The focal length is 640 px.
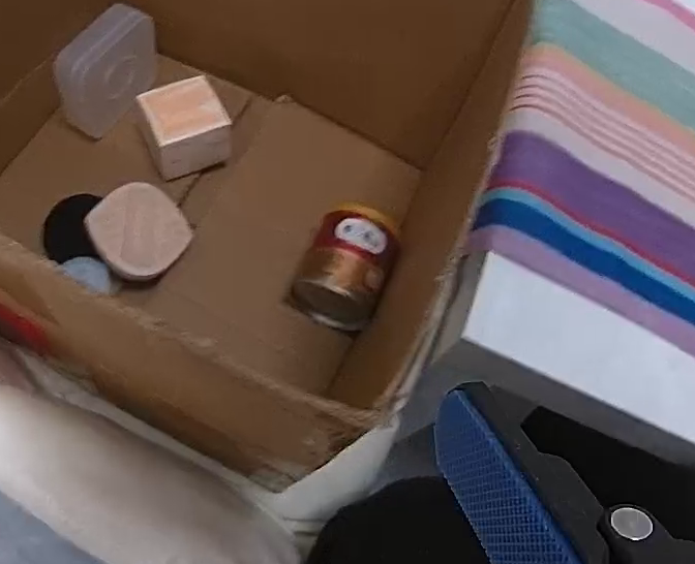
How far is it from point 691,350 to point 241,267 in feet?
1.134

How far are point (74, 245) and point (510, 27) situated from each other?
303mm

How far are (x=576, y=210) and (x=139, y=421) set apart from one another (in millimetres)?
342

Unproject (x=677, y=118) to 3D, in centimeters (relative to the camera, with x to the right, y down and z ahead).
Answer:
(32.1, -13.9, 53.2)

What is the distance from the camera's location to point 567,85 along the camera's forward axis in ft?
1.666

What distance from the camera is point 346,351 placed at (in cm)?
41.9

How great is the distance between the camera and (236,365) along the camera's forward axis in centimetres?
18.4

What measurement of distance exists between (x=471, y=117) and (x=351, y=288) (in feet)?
0.403

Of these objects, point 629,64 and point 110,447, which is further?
point 629,64

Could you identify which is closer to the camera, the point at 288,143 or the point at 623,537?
the point at 623,537

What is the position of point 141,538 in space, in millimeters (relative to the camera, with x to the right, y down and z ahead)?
(-82, 113, 249)

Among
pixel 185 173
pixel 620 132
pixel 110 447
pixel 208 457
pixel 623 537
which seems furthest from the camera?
pixel 620 132

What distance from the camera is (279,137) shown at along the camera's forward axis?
1.545 feet

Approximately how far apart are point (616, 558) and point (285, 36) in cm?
41.7

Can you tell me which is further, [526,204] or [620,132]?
[620,132]

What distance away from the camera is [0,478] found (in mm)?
246

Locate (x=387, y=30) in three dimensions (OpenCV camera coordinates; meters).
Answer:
(0.031, -0.161, 0.392)

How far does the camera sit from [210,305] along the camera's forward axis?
1.341ft

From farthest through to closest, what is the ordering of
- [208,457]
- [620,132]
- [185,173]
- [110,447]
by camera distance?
1. [620,132]
2. [185,173]
3. [208,457]
4. [110,447]

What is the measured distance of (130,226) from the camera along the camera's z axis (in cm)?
39.1

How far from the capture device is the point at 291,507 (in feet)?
1.264

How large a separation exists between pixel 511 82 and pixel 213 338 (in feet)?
0.797

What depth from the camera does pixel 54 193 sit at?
419mm
